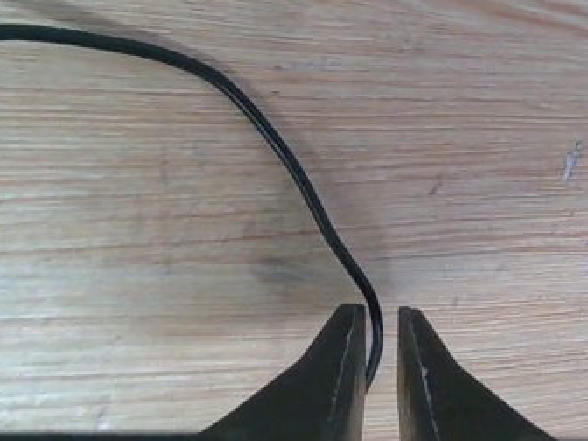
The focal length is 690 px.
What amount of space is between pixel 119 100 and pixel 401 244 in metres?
0.067

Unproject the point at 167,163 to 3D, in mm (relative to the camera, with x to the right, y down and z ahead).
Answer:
(-24, -11, 138)

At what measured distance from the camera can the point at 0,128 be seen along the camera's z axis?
0.129m

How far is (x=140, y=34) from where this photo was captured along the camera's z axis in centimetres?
12.9

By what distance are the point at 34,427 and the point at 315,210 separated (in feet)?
0.242

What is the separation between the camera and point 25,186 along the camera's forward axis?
5.25 inches

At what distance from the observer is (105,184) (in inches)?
5.38

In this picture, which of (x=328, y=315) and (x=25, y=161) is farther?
(x=328, y=315)

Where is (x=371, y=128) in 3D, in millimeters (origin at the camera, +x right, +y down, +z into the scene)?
(17, -19, 145)

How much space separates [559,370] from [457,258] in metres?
0.052

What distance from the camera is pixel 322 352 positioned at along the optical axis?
11.3 cm

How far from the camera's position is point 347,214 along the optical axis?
0.493 feet

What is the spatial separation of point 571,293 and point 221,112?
0.102 m

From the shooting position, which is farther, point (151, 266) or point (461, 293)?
point (461, 293)

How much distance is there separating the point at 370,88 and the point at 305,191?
0.083 feet

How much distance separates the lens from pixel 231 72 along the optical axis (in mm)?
135

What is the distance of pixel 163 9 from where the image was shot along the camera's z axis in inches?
5.05

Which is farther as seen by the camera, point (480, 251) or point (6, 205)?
point (480, 251)

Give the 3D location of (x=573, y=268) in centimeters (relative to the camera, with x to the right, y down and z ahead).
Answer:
(7.3, 1.2, 17.1)

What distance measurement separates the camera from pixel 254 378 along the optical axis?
0.159 m

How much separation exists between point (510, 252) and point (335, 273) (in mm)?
45
